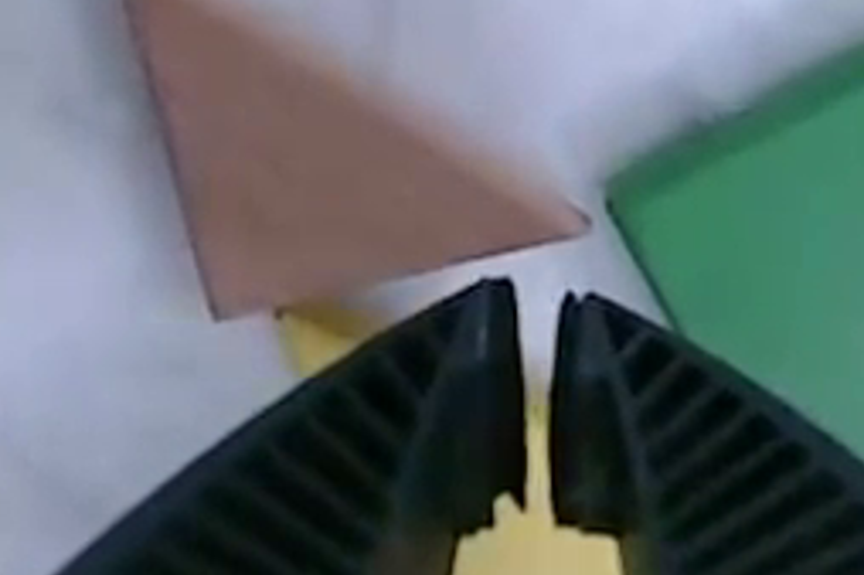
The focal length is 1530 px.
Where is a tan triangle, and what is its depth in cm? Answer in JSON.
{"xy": [318, 188], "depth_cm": 13.4}
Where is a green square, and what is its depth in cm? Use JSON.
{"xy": [855, 239], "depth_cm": 13.6}
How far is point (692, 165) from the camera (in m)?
0.14
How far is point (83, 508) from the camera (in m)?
0.15
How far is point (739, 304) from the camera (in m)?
0.14
